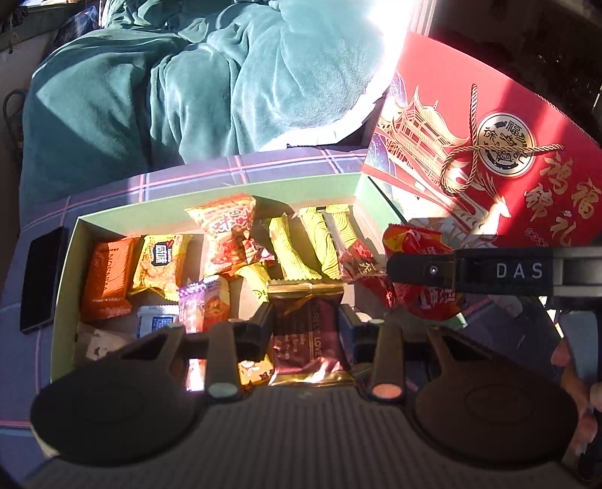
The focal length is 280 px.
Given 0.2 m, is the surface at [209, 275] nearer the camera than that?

No

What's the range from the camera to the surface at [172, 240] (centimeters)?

I'd say 29.5 cm.

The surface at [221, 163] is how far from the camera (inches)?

17.1 in from the camera.

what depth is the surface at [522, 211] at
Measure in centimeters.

I'd estimate 24.8 cm.

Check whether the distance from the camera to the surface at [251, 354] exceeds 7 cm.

Yes

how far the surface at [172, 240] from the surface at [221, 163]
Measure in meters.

It comes to 0.190 m.

